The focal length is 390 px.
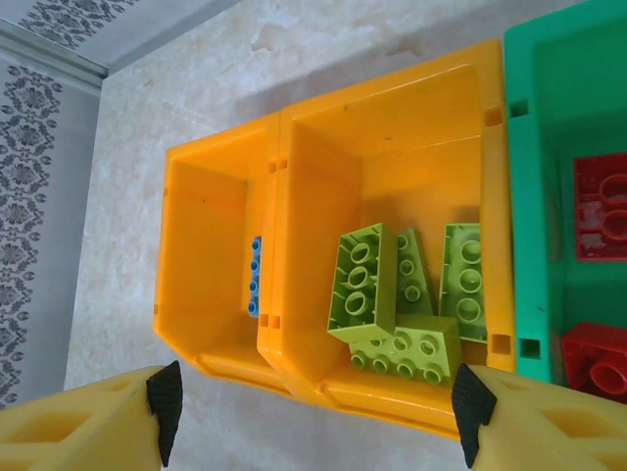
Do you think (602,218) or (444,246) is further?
(444,246)

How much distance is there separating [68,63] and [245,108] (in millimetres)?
401

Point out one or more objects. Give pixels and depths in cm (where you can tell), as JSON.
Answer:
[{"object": "green container", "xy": [544, 129], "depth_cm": 15.5}, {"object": "blue lego", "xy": [256, 276]}]

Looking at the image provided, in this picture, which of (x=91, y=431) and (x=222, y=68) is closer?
(x=91, y=431)

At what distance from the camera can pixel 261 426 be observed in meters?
0.312

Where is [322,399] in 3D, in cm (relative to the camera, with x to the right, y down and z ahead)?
(0.5, 9.5, 22.9)

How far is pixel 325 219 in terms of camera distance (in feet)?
0.791

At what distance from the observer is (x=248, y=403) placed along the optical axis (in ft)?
1.063

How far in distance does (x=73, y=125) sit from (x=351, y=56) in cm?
52.4

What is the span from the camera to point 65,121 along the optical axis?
60.6 centimetres

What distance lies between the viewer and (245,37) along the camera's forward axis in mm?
385

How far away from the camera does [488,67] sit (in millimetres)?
158

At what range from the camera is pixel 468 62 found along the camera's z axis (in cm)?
16.3

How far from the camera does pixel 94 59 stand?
1.876ft

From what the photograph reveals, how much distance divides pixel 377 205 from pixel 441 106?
0.283 ft

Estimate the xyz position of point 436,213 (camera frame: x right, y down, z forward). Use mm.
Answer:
(77, -16, 241)

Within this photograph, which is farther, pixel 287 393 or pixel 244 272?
pixel 244 272

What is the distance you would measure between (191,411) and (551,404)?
365 mm
